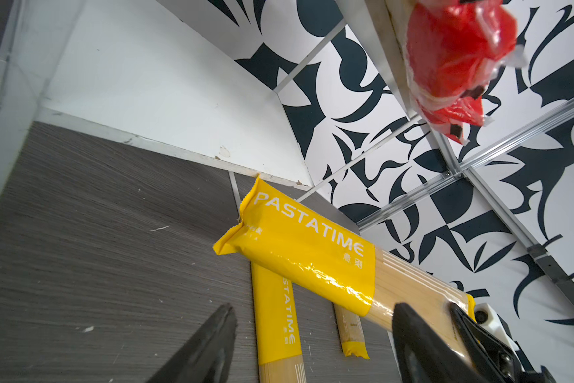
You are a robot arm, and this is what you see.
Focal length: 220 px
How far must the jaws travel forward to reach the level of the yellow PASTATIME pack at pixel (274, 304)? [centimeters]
about 17.9 centimeters

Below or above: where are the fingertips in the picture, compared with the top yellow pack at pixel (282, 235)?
below

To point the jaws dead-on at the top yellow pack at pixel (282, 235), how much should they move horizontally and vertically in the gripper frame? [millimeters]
left by 25 millimeters, down by 43 millimeters

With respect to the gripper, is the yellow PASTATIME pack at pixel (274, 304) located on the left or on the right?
left

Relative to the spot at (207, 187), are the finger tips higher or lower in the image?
lower

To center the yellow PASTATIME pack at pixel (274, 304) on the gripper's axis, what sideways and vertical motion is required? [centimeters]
left by 5.7 centimeters, down by 22.2 centimeters

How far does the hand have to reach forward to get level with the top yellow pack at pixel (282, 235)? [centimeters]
about 11.0 centimeters

